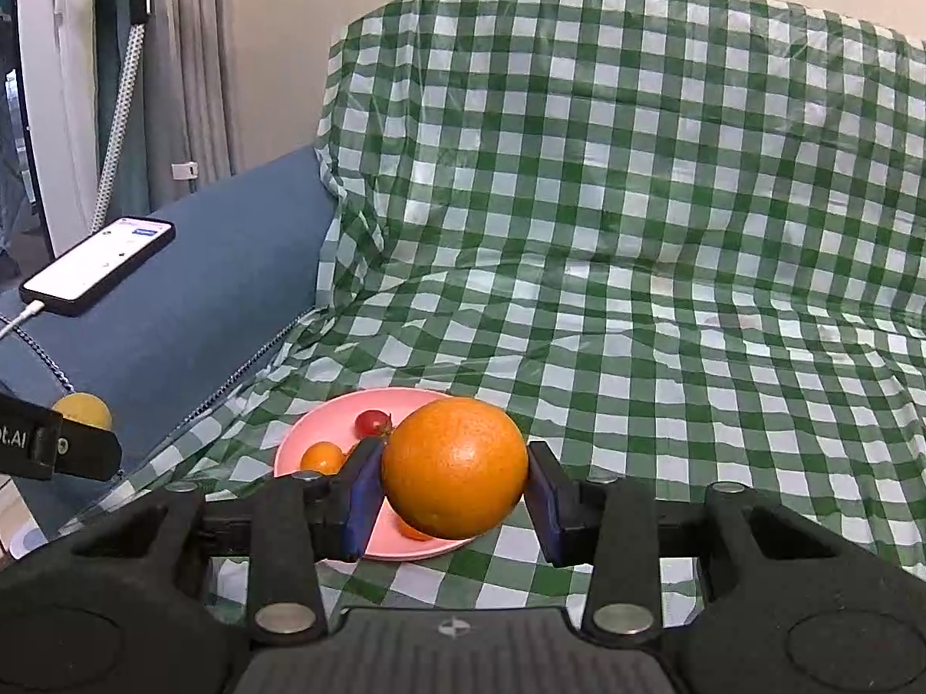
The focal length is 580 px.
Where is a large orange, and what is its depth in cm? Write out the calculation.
Pixel: (456, 456)
Opposite edges: (382, 468), (526, 468)
Apparent size = 526 - 382 = 144 px
True size ≈ 3.3 cm
Depth = focal length · true size / apparent size = 580 · 3.3 / 144 = 13.3 cm
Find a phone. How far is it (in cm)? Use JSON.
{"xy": [98, 263], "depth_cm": 43.5}
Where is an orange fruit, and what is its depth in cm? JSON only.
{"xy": [324, 456], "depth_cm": 45.4}
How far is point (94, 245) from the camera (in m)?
0.459
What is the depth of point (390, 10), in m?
0.806
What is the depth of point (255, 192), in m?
0.647
